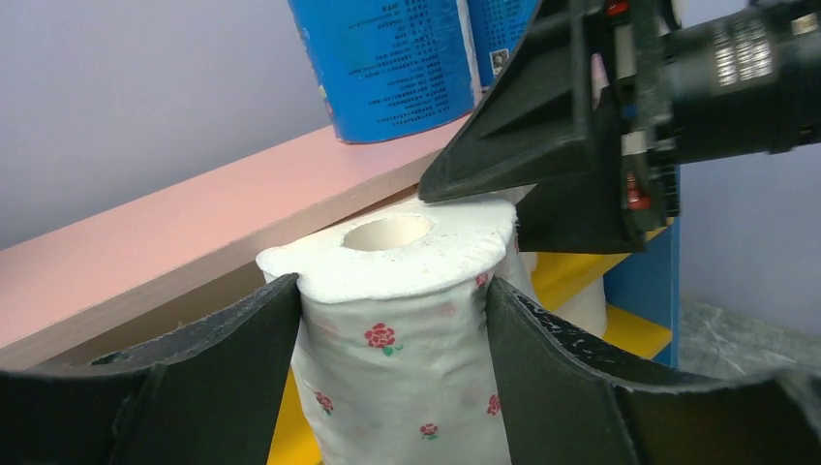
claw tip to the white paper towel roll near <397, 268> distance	10 millimetres
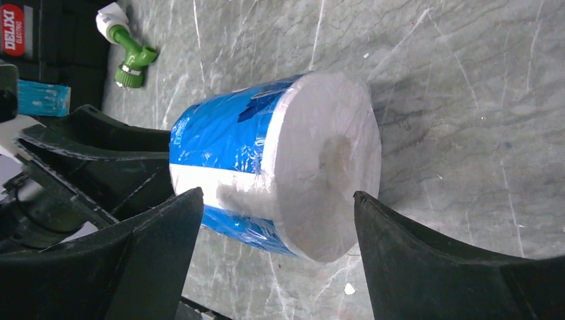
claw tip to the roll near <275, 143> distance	34 millimetres
